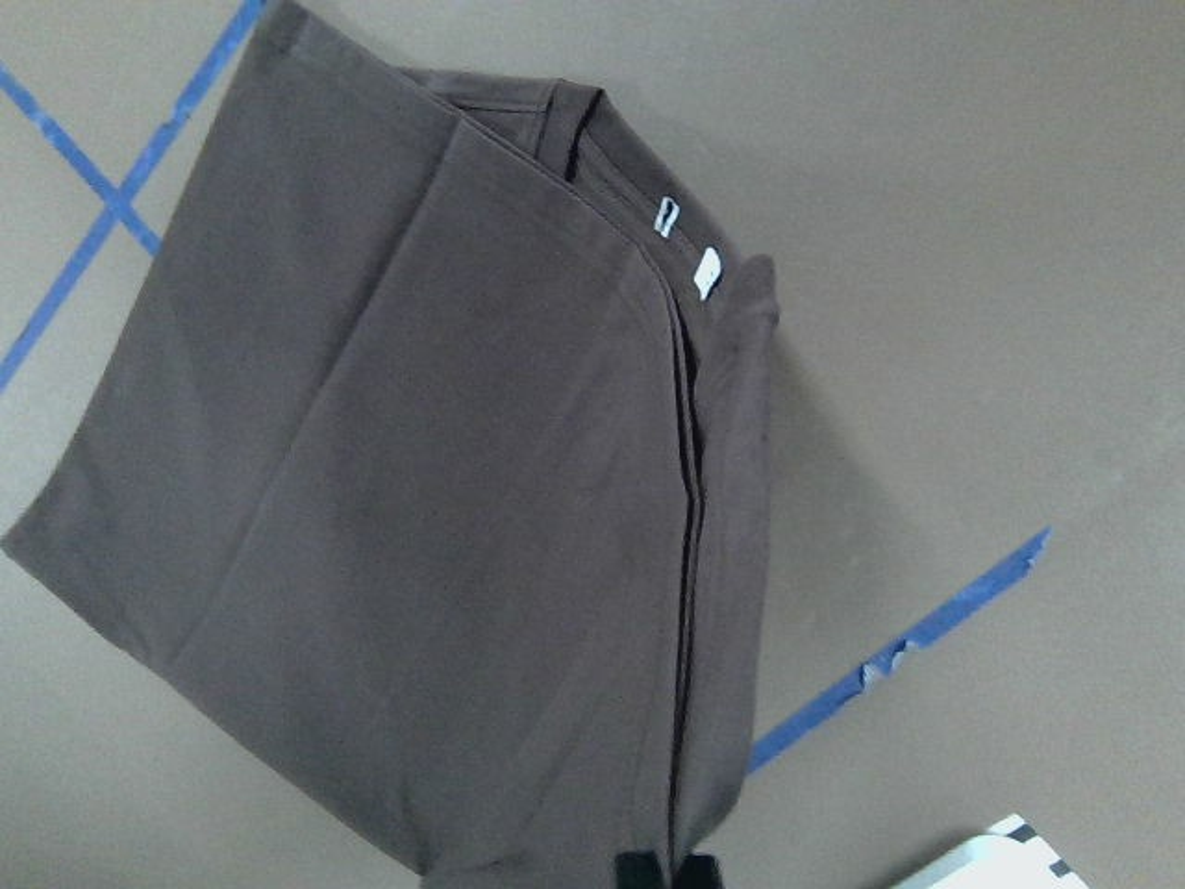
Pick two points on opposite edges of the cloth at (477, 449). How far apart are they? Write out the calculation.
Real span ≈ 35.7 cm
Opposite edges: (307, 794), (634, 133)
Apparent span = √((634 - 307)² + (794 - 133)²) = 737 px
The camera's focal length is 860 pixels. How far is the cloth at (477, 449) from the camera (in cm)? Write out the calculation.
Distance = focal length · real span / apparent span = 860 · 35.7 / 737 = 41.7 cm
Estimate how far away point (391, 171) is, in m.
0.370
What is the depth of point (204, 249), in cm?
40.6
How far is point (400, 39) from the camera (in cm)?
36.5
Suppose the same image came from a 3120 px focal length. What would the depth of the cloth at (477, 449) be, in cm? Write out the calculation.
Distance = focal length · real span / apparent span = 3120 · 35.7 / 737 = 151.1 cm
